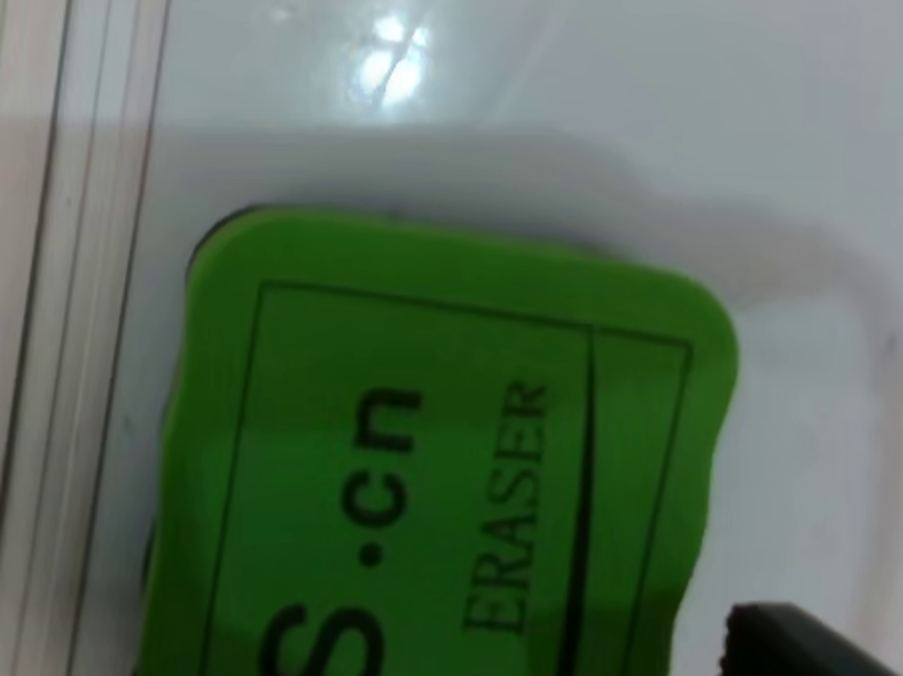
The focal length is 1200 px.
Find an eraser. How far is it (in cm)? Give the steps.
Pixel: (454, 543)
Endpoints: (160, 508), (688, 577)
Apparent size = sqrt((688 - 160)**2 + (577 - 508)**2) = 532 px
Physical size ~ 5.4 cm
Depth = focal length * physical size / apparent size = 1200 * 5.4 / 532 = 12.2 cm
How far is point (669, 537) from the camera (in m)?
0.123
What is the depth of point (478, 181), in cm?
14.1
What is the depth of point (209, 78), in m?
0.135
